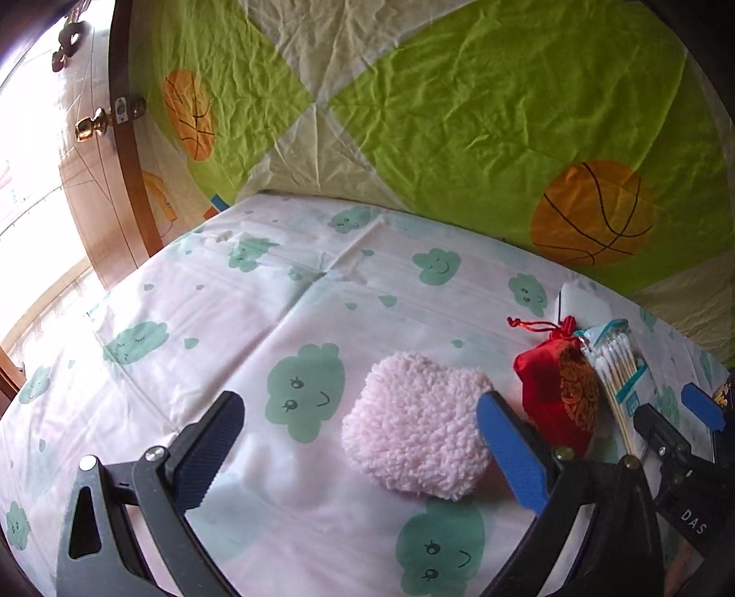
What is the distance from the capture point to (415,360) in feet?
0.48

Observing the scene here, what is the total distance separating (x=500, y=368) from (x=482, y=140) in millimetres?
203

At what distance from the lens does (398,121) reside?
0.743 ft

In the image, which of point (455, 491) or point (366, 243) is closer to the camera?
point (455, 491)

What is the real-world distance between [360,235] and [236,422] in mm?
238

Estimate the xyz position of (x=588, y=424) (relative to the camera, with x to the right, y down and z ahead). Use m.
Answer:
(0.127, 0.061, 0.108)

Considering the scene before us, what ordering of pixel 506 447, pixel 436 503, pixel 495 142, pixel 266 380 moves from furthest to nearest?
pixel 495 142 > pixel 266 380 > pixel 436 503 > pixel 506 447

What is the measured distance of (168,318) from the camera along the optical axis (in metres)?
0.20

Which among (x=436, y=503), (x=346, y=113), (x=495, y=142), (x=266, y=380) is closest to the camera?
(x=436, y=503)

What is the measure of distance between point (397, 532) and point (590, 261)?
1.088 feet

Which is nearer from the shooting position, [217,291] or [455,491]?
[455,491]

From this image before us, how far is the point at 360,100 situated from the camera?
22.4 cm

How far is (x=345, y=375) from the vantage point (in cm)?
16.8

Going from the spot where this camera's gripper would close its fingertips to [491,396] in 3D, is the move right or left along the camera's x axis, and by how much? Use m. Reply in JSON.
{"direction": "right", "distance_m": 0.054}

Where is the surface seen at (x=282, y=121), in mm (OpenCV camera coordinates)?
(-91, -229, 267)

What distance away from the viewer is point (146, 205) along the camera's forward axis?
429 mm

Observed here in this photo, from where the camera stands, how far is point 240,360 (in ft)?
0.56

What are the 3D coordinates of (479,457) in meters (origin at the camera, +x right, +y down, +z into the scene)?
(0.052, 0.061, 0.101)

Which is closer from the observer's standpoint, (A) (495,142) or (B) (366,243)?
(A) (495,142)

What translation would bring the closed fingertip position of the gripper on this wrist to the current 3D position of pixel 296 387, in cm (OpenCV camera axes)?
(-3.6, 0.9, 2.9)

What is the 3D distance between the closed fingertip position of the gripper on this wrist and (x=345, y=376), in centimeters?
3.8

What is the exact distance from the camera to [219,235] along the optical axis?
0.948 ft

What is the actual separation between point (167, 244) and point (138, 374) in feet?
1.80

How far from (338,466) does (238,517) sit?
0.195 feet

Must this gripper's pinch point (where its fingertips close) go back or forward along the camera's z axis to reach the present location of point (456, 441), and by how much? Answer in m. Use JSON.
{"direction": "back", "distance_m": 0.023}

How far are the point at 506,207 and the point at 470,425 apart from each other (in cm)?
23.3

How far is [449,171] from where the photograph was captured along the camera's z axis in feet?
0.81
